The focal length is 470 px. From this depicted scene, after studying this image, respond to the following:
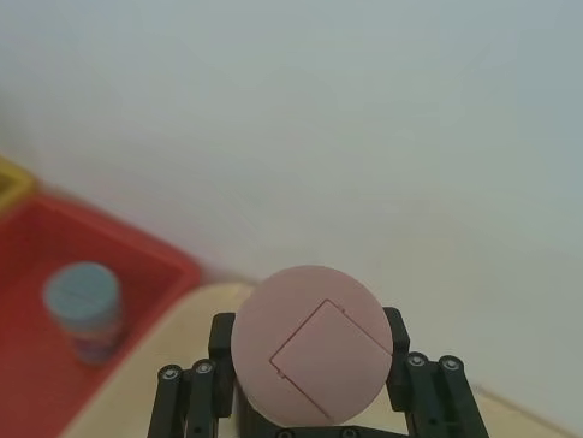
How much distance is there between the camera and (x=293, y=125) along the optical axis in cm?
26.9

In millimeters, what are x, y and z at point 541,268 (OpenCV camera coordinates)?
(132, 26, 248)

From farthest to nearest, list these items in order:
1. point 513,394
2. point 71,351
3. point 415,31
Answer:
point 71,351
point 513,394
point 415,31

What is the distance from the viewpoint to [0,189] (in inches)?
16.88

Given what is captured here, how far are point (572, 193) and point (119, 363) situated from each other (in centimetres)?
28.1

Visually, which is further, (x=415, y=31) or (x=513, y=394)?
(x=513, y=394)

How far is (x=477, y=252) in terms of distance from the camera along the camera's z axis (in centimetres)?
26.1

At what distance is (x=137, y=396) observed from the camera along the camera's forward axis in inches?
12.85

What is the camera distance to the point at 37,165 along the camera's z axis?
419 mm

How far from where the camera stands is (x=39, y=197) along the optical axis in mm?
411

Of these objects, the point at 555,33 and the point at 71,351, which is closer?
the point at 555,33

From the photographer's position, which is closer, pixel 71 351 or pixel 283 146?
pixel 283 146

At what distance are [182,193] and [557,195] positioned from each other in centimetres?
24.6

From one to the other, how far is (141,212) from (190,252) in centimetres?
5.2

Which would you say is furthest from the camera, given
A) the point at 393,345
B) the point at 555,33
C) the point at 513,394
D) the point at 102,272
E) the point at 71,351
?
the point at 71,351

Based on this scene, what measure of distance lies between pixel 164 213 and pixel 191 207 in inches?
1.30

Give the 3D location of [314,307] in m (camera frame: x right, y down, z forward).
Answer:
(0.007, 0.029, 0.152)

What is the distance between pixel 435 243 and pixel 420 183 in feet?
0.14

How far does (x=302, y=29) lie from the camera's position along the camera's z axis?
0.23 metres

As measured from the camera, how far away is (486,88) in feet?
0.67

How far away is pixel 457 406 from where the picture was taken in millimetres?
135

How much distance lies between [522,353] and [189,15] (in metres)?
0.28

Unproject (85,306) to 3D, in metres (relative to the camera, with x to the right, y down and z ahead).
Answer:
(-0.144, 0.061, 0.326)
